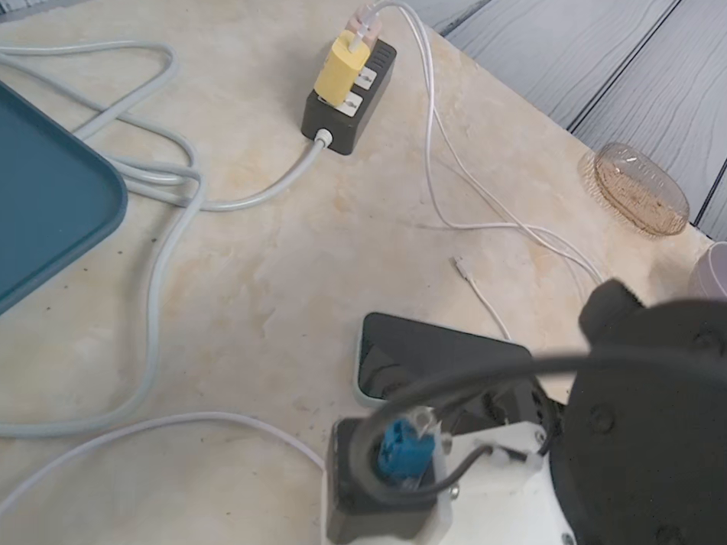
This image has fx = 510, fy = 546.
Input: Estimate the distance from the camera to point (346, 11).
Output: about 25.6 inches
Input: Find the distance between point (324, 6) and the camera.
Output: about 25.2 inches
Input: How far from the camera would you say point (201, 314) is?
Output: about 14.5 inches
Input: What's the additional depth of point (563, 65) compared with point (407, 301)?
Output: about 10.0 inches
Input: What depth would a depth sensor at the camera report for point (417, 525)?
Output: about 6.2 inches
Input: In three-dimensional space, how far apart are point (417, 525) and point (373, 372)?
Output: about 8.2 inches
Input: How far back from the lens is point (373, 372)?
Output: about 14.4 inches
